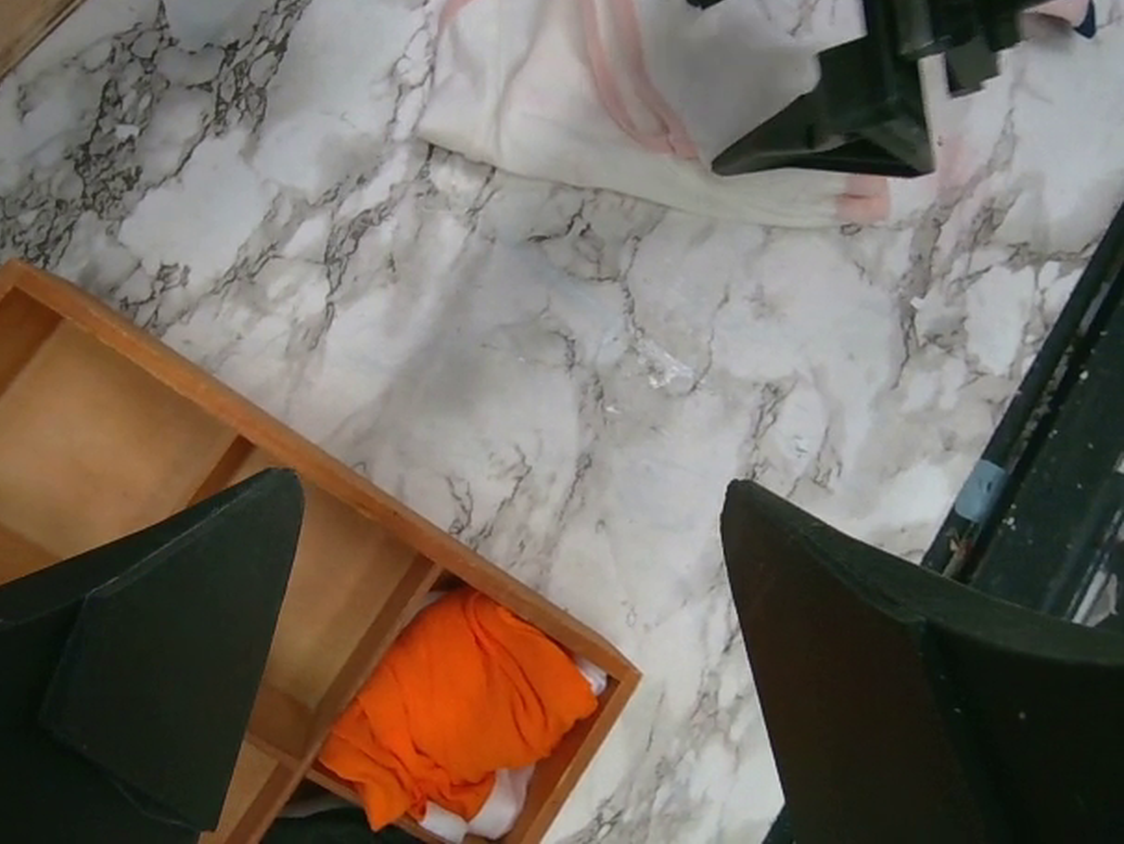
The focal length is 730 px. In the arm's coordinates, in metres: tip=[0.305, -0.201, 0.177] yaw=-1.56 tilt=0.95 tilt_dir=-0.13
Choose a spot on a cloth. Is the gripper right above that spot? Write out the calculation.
Cloth: pixel (470, 696)
Going straight down, the gripper lands at: (447, 476)
Error right in the picture ~ 0.005 m
Error up in the picture ~ -0.078 m
Picture right, in the arm's axes = (cos(yaw), sin(yaw)) = (cos(-1.56), sin(-1.56)) = (0.011, -1.000)
Picture up, in the arm's axes = (-sin(yaw), cos(yaw)) = (1.000, 0.011)
Move = error right * picture right + error up * picture up = 0.005 * (0.011, -1.000) + (-0.078) * (1.000, 0.011) = (-0.078, -0.006) m
Goal = tip + move = (0.305, -0.201) + (-0.078, -0.006) = (0.227, -0.207) m
Distance to move = sqrt((-0.078)**2 + (-0.006)**2) = 0.078 m
Lined up (within 0.02 m)? 0.078 >= 0.02, so no
